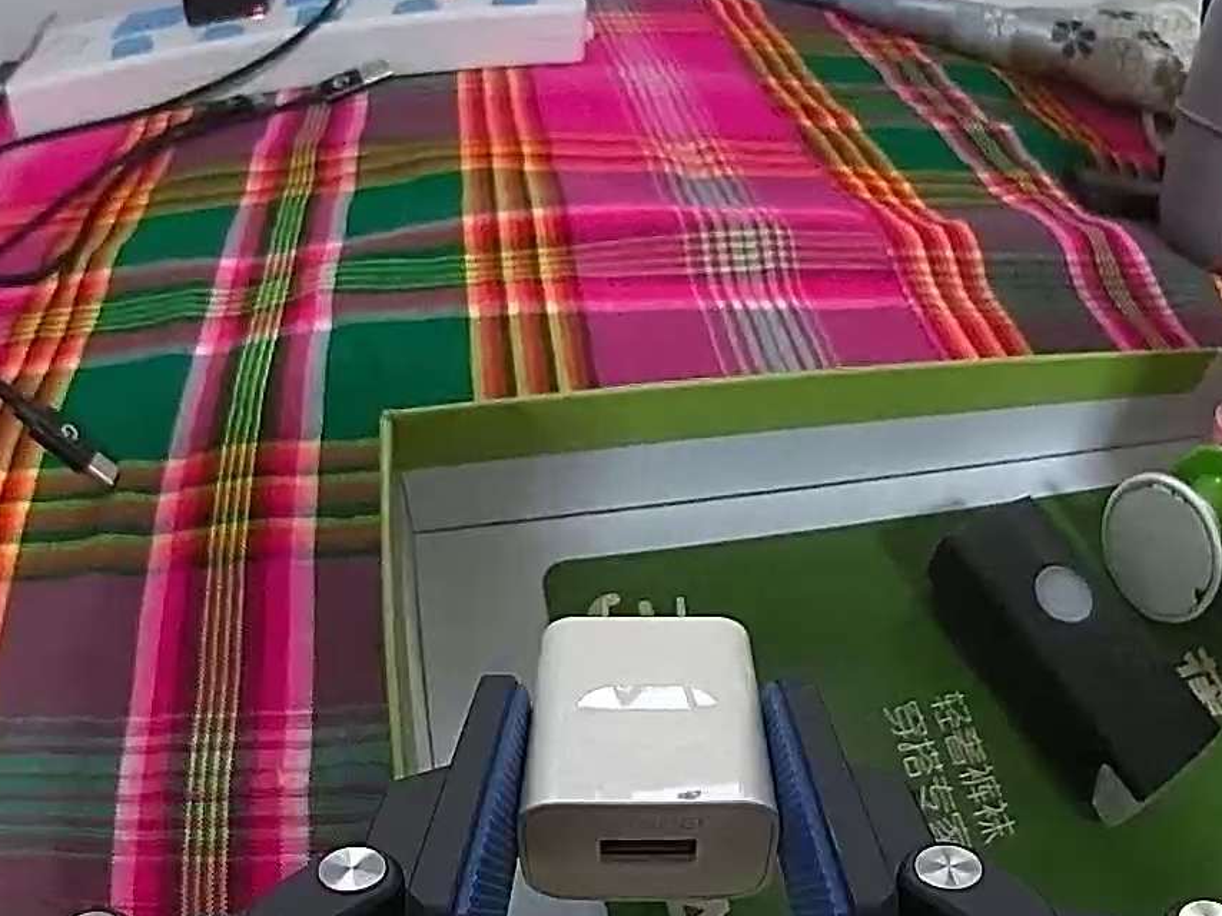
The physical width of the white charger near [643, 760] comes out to 2.9 centimetres.
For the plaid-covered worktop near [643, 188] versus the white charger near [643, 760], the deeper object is the plaid-covered worktop.
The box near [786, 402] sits 17.1 centimetres from the camera.
